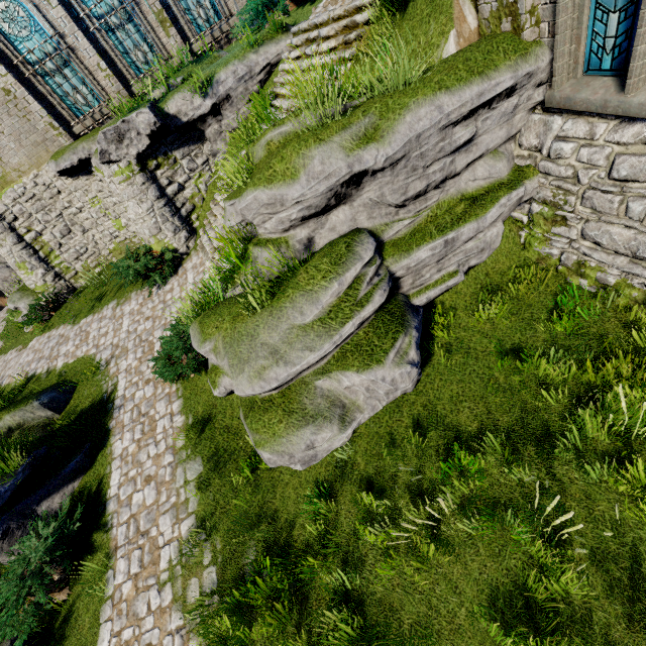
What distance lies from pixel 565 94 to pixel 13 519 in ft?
41.5

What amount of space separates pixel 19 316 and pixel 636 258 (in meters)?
22.4

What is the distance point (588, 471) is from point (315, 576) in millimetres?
4091

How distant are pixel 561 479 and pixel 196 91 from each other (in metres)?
13.7

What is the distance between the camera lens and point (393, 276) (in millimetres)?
5566

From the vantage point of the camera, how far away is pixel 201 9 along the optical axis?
42.2ft

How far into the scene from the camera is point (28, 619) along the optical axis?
5.72m

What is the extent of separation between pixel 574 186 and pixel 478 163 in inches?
57.7

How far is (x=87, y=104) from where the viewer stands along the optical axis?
1334 cm

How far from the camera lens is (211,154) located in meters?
11.9

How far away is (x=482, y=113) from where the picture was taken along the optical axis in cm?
485

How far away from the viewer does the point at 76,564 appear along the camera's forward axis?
6410 mm

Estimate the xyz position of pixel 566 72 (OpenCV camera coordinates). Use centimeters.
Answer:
(348, -359, 462)

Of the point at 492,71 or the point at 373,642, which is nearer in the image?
the point at 373,642

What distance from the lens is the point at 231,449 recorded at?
6.70m

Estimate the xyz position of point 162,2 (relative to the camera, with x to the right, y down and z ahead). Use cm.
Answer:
(-615, -1225, 1234)

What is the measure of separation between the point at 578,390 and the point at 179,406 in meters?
7.94

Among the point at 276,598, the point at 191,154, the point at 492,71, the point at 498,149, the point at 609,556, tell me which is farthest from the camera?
the point at 191,154

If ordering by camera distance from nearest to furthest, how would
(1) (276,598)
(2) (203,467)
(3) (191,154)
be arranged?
(1) (276,598)
(2) (203,467)
(3) (191,154)

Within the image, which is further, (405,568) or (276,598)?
(276,598)

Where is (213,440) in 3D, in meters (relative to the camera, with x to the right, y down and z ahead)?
(-2.34, 2.51, 6.89)

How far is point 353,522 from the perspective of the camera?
16.7 ft

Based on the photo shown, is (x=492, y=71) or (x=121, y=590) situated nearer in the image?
(x=492, y=71)
